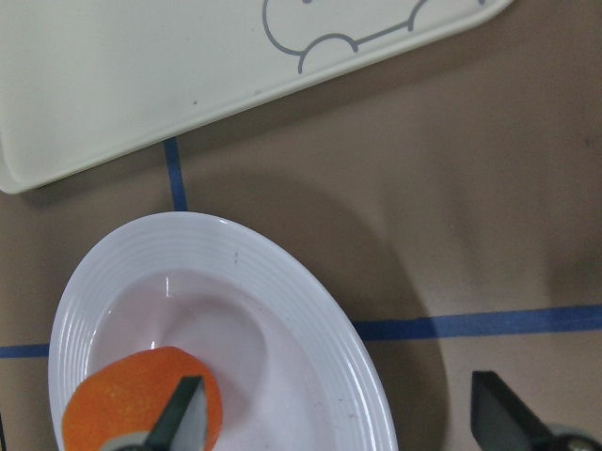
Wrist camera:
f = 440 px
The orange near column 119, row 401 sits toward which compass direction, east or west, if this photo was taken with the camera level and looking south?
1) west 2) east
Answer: 2
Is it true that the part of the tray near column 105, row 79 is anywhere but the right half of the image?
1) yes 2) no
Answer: 1
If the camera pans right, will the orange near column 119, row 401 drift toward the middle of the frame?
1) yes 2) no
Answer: 2
